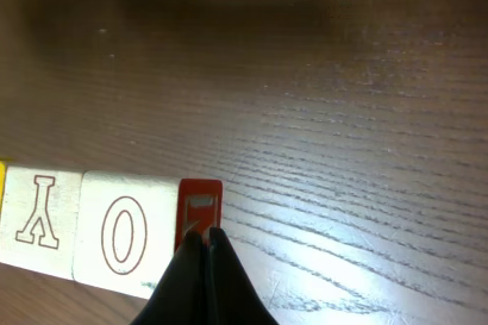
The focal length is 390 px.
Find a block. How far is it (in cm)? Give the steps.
Pixel: (39, 202)
Edge pixels: (33, 271), (43, 169)
Size in the image = sqrt((43 - 33)^2 + (271 - 169)^2) = 102 px
Actual size: about 3.0 cm
Depth = focal length * actual size / size in the image = 390 * 3.0 / 102 = 11.5 cm
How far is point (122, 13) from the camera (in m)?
0.24
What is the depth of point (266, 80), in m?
0.20
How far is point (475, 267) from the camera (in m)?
0.16
